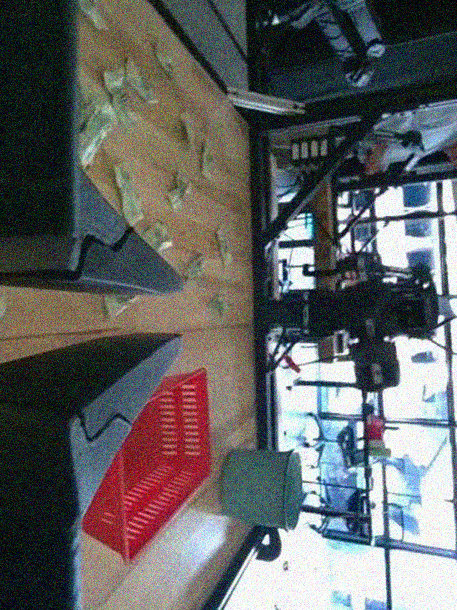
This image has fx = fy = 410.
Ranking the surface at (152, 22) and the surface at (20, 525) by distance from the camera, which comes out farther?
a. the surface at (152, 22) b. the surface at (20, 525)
a
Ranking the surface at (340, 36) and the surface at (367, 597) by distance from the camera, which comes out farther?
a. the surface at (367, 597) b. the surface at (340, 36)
a
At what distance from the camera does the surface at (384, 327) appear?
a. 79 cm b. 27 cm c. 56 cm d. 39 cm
c
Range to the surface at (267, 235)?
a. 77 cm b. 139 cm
a
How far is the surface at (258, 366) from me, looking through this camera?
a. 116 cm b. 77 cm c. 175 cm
b
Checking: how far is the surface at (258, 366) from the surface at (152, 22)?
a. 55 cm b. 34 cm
a
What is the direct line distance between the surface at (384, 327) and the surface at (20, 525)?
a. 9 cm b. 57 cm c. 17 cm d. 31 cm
b
